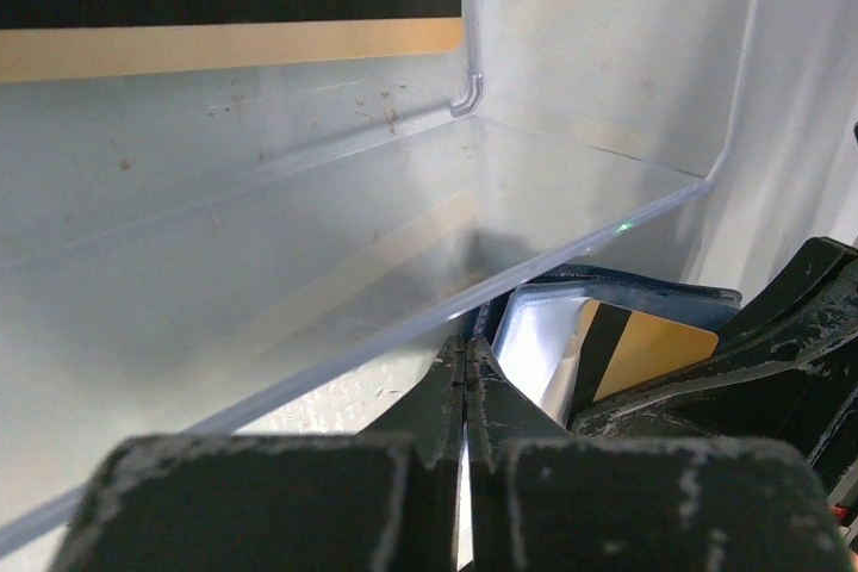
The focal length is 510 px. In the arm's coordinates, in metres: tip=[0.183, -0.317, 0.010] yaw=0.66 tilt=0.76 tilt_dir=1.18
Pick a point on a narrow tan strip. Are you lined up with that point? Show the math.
Narrow tan strip: pixel (88, 53)
Going straight down, the gripper lands at: (454, 342)
Offset right in the picture: about -0.067 m
Offset up in the picture: about 0.084 m
Picture right, in the arm's axes = (cos(yaw), sin(yaw)) = (cos(0.66), sin(0.66)) = (0.790, 0.613)
Picture up, in the arm's axes = (-sin(yaw), cos(yaw)) = (-0.613, 0.790)
Move = offset right * picture right + offset up * picture up = -0.067 * (0.790, 0.613) + 0.084 * (-0.613, 0.790) = (-0.104, 0.025) m
Goal = tip + move = (0.183, -0.317) + (-0.104, 0.025) = (0.079, -0.292) m
Length of the move = sqrt((-0.104)^2 + 0.025^2) = 0.107 m
Lined up (within 0.02 m)? 0.107 >= 0.02, so no
